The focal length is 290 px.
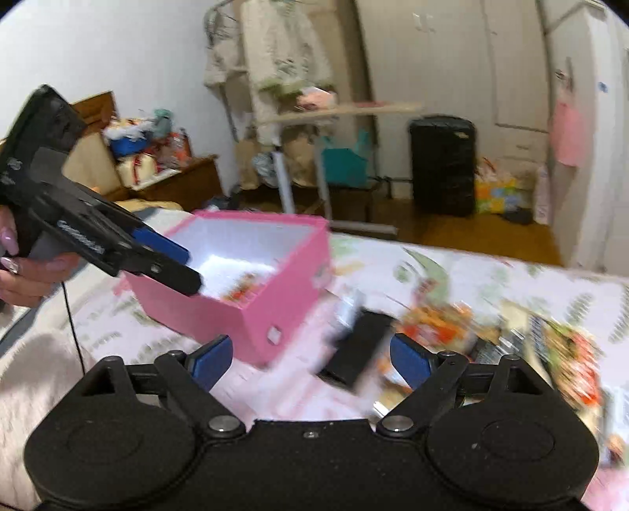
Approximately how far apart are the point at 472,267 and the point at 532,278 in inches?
4.52

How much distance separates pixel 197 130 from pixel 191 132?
0.164 feet

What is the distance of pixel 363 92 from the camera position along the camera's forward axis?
4.960ft

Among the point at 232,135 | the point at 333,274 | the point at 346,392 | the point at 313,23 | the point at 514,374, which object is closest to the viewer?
the point at 514,374

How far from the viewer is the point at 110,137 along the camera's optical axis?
40.59 inches

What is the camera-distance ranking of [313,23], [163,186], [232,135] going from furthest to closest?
[232,135] → [313,23] → [163,186]

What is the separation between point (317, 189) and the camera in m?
1.653

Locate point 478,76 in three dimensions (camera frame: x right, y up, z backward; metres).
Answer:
(0.897, 1.042, -1.115)

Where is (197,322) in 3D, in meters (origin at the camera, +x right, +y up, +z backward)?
(-0.148, -0.067, -0.367)

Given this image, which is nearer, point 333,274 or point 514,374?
point 514,374

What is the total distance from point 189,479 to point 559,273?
57.7 centimetres

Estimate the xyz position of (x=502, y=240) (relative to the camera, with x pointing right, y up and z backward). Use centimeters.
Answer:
(95.9, 15.8, -123.7)

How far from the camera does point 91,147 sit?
39.67 inches

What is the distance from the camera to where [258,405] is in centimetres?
31.3

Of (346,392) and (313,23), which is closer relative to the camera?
(346,392)

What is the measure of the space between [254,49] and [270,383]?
1.473 meters

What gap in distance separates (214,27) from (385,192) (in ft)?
5.225

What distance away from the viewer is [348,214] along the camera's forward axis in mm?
1609

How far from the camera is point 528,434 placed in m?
0.043

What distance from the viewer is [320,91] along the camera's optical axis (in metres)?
1.005

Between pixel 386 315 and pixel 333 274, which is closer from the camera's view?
pixel 386 315

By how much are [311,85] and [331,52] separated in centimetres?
30.0

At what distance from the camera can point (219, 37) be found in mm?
1330
